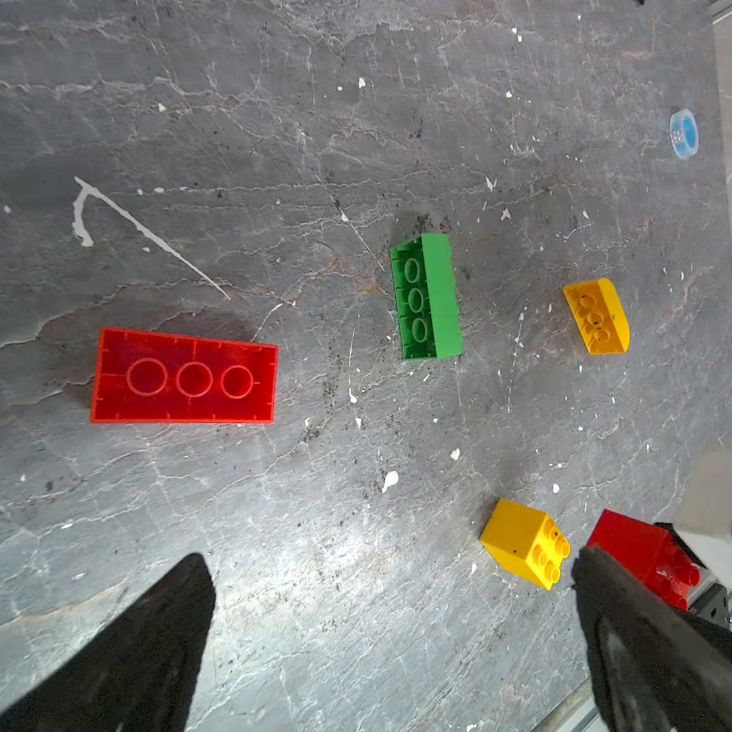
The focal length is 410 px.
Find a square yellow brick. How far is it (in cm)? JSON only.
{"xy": [594, 301], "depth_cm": 33.1}
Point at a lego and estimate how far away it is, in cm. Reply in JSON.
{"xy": [163, 377], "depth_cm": 15.5}
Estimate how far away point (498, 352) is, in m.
0.294
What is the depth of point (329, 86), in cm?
22.5
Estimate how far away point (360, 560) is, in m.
0.221
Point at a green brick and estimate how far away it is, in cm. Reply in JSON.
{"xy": [423, 270], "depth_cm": 22.5}
